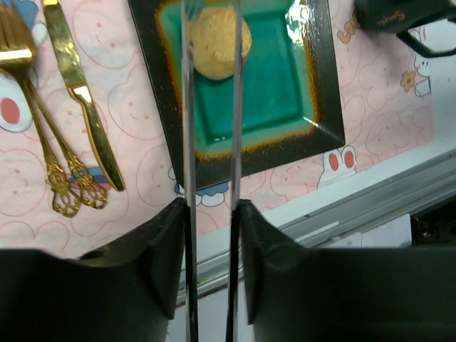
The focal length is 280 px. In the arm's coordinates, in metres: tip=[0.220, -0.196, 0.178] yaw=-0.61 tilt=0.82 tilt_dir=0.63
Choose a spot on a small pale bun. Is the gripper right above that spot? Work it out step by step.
Small pale bun: pixel (212, 26)
Where the gripper would land: (172, 174)
Offset right in the image ≈ 0.033 m
Offset up in the image ≈ 0.135 m
Image right, in the arm's axes = (cos(yaw), sin(yaw)) = (cos(-0.61), sin(-0.61)) = (0.820, -0.573)
Image up, in the arm's axes = (-sin(yaw), cos(yaw)) = (0.573, 0.820)
Move = offset right * image right + offset up * image up = 0.033 * (0.820, -0.573) + 0.135 * (0.573, 0.820) = (0.104, 0.092) m
Target = tip + move = (0.220, -0.196) + (0.104, 0.092) = (0.324, -0.104) m
Length of the move = sqrt(0.104^2 + 0.092^2) = 0.139 m
Lined up (within 0.02 m)? 0.139 >= 0.02, so no
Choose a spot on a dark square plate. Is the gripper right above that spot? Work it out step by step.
Dark square plate: pixel (293, 122)
Where the gripper would land: (172, 174)
Offset right in the image ≈ 0.142 m
Offset up in the image ≈ 0.054 m
Image right, in the arm's axes = (cos(yaw), sin(yaw)) = (cos(-0.61), sin(-0.61)) = (0.820, -0.573)
Image up, in the arm's axes = (-sin(yaw), cos(yaw)) = (0.573, 0.820)
Move = offset right * image right + offset up * image up = 0.142 * (0.820, -0.573) + 0.054 * (0.573, 0.820) = (0.147, -0.037) m
Target = tip + move = (0.220, -0.196) + (0.147, -0.037) = (0.367, -0.233) m
Length of the move = sqrt(0.147^2 + (-0.037)^2) = 0.152 m
Lined up (within 0.02 m)? 0.152 >= 0.02, so no
